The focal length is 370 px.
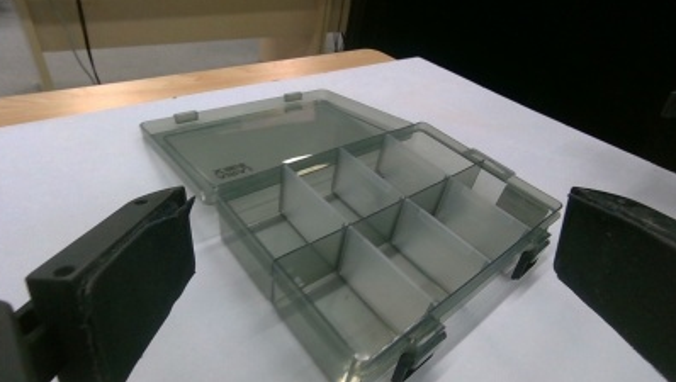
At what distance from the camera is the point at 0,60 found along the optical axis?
5.948 feet

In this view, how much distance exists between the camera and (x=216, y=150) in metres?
0.309

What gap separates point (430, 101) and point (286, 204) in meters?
0.293

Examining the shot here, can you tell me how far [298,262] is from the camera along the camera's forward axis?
0.632ft

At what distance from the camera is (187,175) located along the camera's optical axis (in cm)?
26.1

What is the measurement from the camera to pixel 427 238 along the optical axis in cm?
22.8

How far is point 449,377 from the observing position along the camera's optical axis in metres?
0.188

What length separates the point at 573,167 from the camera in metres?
0.389

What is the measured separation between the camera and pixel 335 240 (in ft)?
0.668

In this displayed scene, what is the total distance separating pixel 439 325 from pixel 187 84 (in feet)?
1.338

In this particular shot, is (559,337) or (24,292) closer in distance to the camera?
(24,292)

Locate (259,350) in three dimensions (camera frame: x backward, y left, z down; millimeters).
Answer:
(-184, 40, 80)

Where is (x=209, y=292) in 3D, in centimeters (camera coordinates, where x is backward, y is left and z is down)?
(-20.6, 7.2, 5.7)

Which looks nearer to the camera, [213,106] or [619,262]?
[619,262]

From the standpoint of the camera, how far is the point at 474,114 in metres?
0.458

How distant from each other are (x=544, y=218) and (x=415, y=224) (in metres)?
0.086

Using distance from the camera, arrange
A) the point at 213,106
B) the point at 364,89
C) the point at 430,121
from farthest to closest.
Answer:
the point at 364,89 → the point at 430,121 → the point at 213,106

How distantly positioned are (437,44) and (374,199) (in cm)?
100.6

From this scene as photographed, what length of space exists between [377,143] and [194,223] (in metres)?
0.151

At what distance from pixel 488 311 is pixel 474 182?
4.35 inches

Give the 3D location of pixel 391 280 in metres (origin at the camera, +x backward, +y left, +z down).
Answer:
(-0.190, -0.027, 0.046)

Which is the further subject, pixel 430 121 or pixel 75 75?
pixel 75 75

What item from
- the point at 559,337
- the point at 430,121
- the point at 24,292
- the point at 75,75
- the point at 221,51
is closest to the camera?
the point at 24,292
